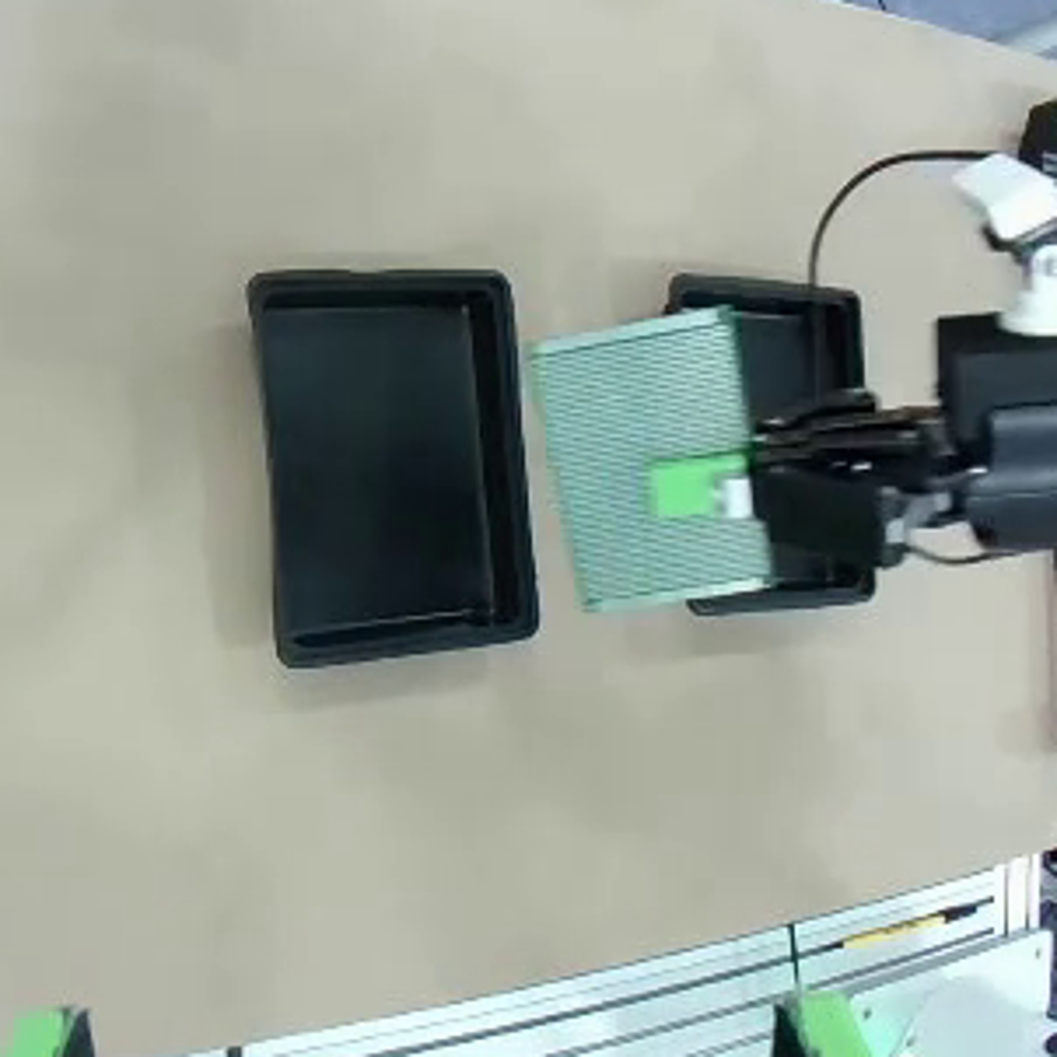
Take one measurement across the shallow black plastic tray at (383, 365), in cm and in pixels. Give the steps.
Real size ≈ 12.8 cm
Edges: (272, 471), (523, 452)
Apparent size = sqrt((523 - 272)^2 + (471 - 452)^2) = 252 px
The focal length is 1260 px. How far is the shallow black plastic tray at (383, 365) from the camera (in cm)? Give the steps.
Depth = focal length * real size / apparent size = 1260 * 12.8 / 252 = 64.0 cm
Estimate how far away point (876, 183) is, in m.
0.75
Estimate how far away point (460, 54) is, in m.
0.64
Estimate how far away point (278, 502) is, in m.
0.59
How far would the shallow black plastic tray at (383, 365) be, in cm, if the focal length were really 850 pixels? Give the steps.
Depth = focal length * real size / apparent size = 850 * 12.8 / 252 = 43.2 cm
